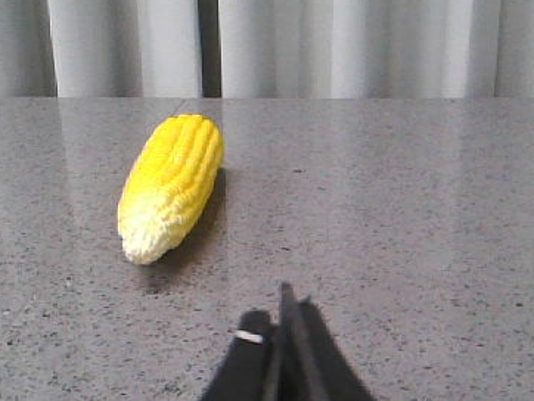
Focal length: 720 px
Operator: Is the corn at pixel (171, 180) left or right of the robot hand?
Robot: Left.
Operator: Suppose you drive the end effector forward by 20 cm. Would you still come up short of the corn at pixel (171, 180)? Write 1 for yes and 0 for no.
Robot: 1
